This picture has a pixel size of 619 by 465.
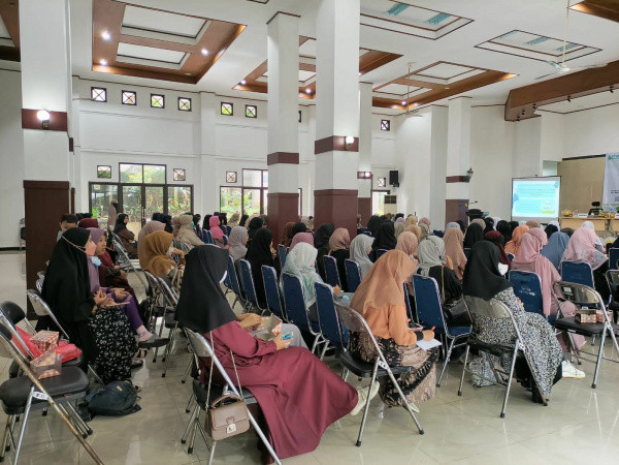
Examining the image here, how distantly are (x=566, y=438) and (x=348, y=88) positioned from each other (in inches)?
236

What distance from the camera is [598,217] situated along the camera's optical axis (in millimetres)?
12664

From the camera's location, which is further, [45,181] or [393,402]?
[45,181]

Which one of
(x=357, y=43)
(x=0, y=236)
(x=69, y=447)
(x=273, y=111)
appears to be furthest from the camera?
(x=0, y=236)

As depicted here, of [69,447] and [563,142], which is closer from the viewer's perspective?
[69,447]

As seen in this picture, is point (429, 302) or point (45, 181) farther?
point (45, 181)

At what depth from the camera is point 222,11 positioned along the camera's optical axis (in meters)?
8.99

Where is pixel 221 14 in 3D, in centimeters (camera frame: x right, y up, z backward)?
(-188, 463, -915)

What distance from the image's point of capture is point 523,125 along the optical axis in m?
16.3

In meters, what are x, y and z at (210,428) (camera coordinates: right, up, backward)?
(-0.52, -1.03, -2.27)

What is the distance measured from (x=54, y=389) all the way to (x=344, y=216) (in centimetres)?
559

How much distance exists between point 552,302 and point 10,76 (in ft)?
50.1

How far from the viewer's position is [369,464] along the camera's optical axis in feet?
8.65

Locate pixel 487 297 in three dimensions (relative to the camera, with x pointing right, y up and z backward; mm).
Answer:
(1365, -495, -3289)

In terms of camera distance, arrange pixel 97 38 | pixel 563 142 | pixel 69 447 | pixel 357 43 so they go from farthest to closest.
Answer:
pixel 563 142 > pixel 97 38 > pixel 357 43 > pixel 69 447

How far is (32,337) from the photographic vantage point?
9.27ft

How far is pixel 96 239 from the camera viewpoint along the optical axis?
4531 millimetres

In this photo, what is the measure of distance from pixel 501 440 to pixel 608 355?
8.01ft

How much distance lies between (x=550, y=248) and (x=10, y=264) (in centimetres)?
1184

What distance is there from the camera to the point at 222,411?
2.27m

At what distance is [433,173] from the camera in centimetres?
1688

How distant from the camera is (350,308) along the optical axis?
2908 millimetres

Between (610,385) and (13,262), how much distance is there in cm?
1246
